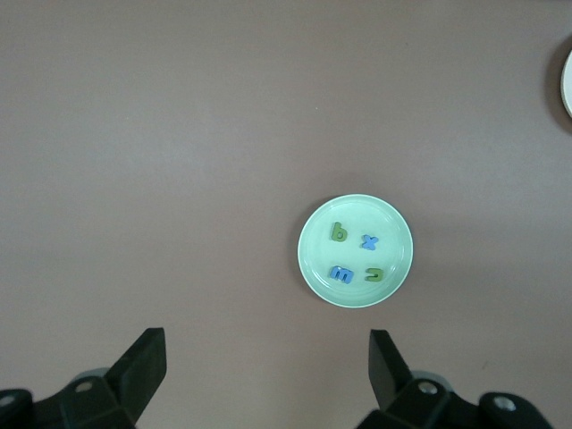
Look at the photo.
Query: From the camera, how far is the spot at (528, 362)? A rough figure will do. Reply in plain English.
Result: Maybe 26 inches.
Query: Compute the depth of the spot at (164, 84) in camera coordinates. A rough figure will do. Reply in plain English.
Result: Around 23 inches.
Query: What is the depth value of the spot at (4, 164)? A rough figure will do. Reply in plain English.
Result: Roughly 24 inches.
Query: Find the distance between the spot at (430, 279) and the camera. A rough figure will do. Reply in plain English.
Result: About 25 inches.
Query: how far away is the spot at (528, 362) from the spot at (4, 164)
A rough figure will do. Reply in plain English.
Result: Straight line: 40 inches.
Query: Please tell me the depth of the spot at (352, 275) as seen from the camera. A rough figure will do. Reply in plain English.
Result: Depth: 24 inches.
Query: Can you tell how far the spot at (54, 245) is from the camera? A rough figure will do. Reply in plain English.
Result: Approximately 24 inches.
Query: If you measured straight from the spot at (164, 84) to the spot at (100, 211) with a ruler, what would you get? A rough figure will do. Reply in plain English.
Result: Just about 10 inches.
